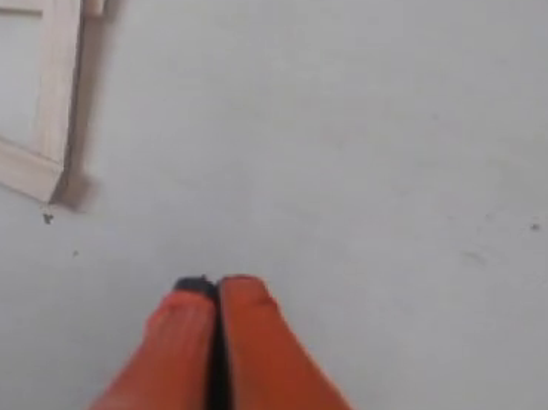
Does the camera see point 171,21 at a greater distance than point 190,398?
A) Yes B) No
A)
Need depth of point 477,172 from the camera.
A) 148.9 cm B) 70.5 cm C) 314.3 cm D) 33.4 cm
D)
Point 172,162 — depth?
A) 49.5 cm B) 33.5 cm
B)
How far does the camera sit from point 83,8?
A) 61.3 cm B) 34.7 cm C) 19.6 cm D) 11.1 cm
B)
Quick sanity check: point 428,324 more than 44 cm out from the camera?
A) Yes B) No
B)
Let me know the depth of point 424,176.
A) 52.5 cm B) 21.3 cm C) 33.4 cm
C)
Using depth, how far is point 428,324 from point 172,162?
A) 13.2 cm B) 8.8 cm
A)
